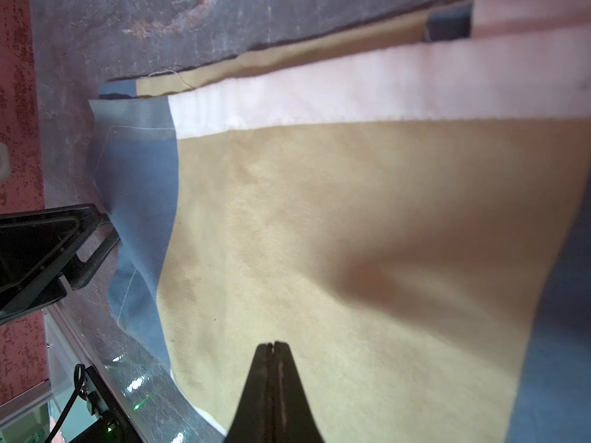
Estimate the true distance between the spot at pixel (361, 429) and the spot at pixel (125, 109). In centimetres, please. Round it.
27 cm
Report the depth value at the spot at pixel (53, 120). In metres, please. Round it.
0.28 m
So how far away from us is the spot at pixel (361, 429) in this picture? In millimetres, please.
125 mm
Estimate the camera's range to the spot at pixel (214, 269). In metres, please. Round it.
0.15 m
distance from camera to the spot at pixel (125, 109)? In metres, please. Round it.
0.20 m
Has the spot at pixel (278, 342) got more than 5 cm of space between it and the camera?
yes
